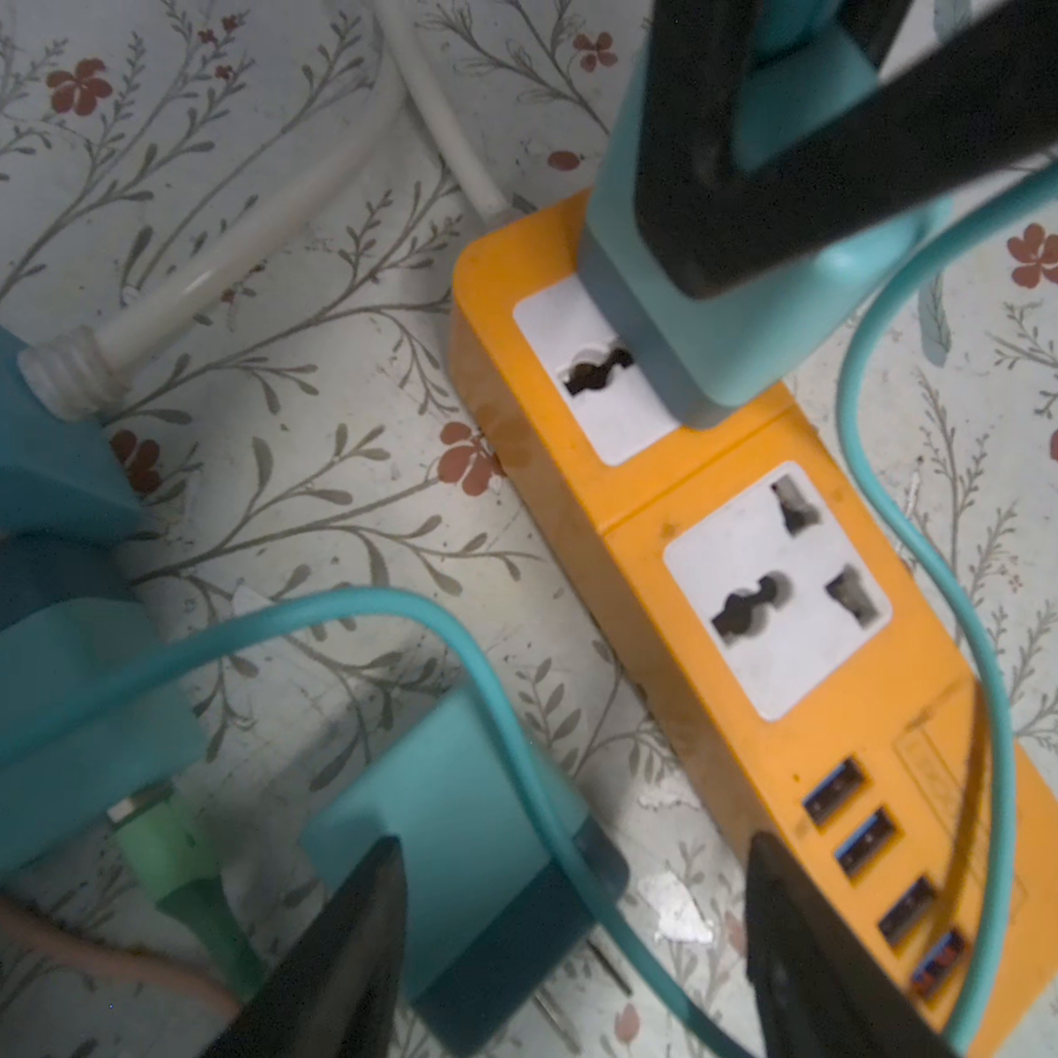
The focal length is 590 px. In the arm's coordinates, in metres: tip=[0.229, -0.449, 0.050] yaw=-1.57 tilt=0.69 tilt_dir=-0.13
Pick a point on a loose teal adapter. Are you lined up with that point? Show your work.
Loose teal adapter: at (434, 804)
Where the gripper would land if lowered vertically: (570, 855)
Offset right in the image ≈ -0.023 m
Offset up in the image ≈ 0.008 m
Image right, in the arm's axes = (cos(yaw), sin(yaw)) = (cos(-1.57), sin(-1.57)) = (0.001, -1.000)
Image up, in the arm's axes = (-sin(yaw), cos(yaw)) = (1.000, 0.001)
Move = offset right × image right + offset up × image up = -0.023 × (0.001, -1.000) + 0.008 × (1.000, 0.001) = (0.008, 0.023) m
Target = tip + move = (0.229, -0.449) + (0.008, 0.023) = (0.237, -0.426) m
Distance to move = √(0.008² + 0.023²) = 0.024 m
Lined up (within 0.02 m)? 0.024 ≥ 0.02, so no
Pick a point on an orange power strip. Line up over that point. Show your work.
Orange power strip: at (650, 540)
Where the gripper would land if lowered vertically: (570, 855)
Offset right in the image ≈ 0.013 m
Offset up in the image ≈ 0.049 m
Image right, in the arm's axes = (cos(yaw), sin(yaw)) = (cos(-1.57), sin(-1.57)) = (0.001, -1.000)
Image up, in the arm's axes = (-sin(yaw), cos(yaw)) = (1.000, 0.001)
Move = offset right × image right + offset up × image up = 0.013 × (0.001, -1.000) + 0.049 × (1.000, 0.001) = (0.049, -0.013) m
Target = tip + move = (0.229, -0.449) + (0.049, -0.013) = (0.278, -0.462) m
Distance to move = √(0.049² + (-0.013)²) = 0.051 m
Lined up before moving (within 0.02 m)? 0.051 ≥ 0.02, so no
